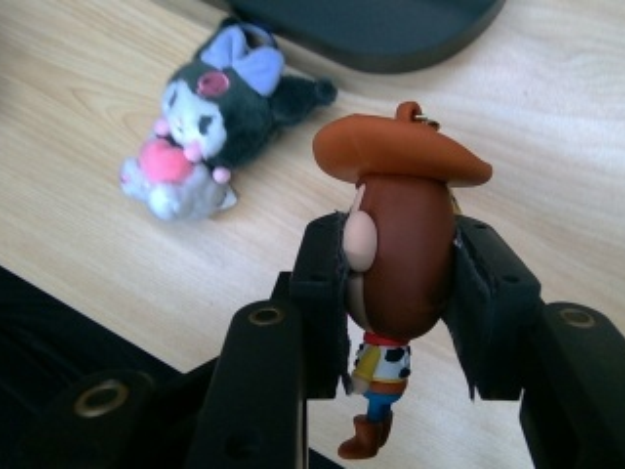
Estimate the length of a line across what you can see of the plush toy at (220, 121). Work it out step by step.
True size ≈ 11.1 cm
Opposite edges: (145, 200), (283, 56)
Size in pixels = √((283 − 145)² + (200 − 56)²) = 199 px
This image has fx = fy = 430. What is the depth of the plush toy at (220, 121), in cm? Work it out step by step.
Distance from the camera = focal length × true size ÷ size in pixels = 430 × 11.1 ÷ 199 = 24.0 cm
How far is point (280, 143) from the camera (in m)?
0.28
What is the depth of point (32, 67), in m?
0.31
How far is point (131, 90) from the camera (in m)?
0.29
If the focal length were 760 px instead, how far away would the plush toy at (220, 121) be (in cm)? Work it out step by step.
Distance from the camera = focal length × true size ÷ size in pixels = 760 × 11.1 ÷ 199 = 42.4 cm
